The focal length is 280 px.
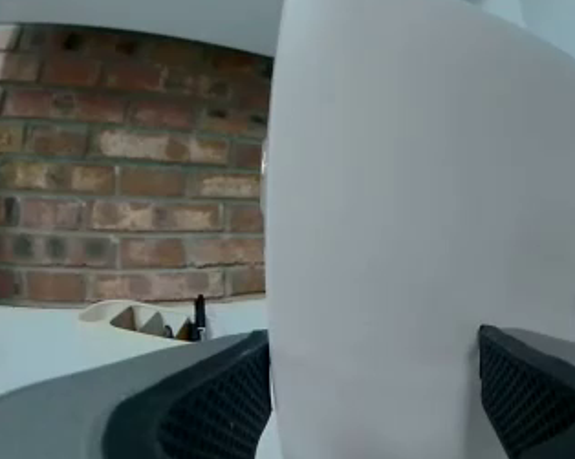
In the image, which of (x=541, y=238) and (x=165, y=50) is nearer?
(x=541, y=238)

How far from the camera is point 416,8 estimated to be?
8.7cm

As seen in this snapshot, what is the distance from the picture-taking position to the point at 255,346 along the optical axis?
86 millimetres

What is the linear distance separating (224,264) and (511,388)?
1.616 ft

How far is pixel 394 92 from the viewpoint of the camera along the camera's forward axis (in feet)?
0.288

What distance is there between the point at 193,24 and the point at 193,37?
35 mm

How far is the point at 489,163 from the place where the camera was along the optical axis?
3.58 inches

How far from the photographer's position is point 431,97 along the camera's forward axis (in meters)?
0.088

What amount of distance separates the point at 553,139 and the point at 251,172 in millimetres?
475

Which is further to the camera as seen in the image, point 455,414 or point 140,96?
point 140,96

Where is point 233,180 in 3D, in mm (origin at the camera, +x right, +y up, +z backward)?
(-99, 88, -510)

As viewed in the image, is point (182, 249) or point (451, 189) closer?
point (451, 189)

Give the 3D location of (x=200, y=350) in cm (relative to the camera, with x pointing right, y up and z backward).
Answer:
(-2.7, -3.6, -8.3)

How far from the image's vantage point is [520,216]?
0.093m

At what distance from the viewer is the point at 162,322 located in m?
0.388

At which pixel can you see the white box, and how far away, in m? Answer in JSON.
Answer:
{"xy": [420, 331], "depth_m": 0.079}

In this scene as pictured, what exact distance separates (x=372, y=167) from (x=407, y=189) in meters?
0.014

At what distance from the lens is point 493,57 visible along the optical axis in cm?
8.8
